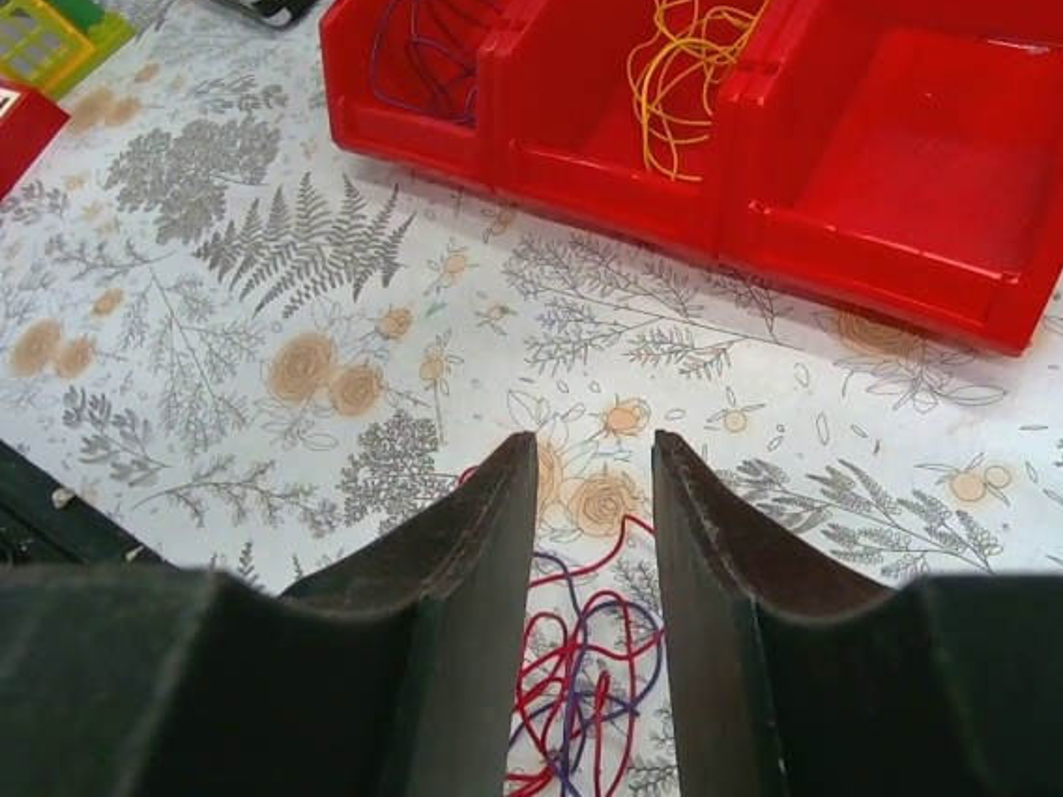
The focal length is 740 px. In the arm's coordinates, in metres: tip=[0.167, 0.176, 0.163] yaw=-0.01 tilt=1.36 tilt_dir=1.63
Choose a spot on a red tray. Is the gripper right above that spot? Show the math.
Red tray: at (908, 161)
Going straight down, the gripper lands at: (719, 584)
Offset right in the picture ~ 0.098 m
Offset up in the picture ~ 0.179 m
Picture right, in the arm's axes = (cos(yaw), sin(yaw)) = (cos(-0.01), sin(-0.01)) = (1.000, -0.010)
Picture up, in the arm's axes = (-sin(yaw), cos(yaw)) = (0.010, 1.000)
Move = offset right * picture right + offset up * picture up = 0.098 * (1.000, -0.010) + 0.179 * (0.010, 1.000) = (0.100, 0.178) m
Goal = tip + move = (0.167, 0.176) + (0.100, 0.178) = (0.267, 0.354) m
Distance to move = sqrt(0.100**2 + 0.178**2) = 0.204 m
Lined up (within 0.02 m)? 0.204 >= 0.02, so no
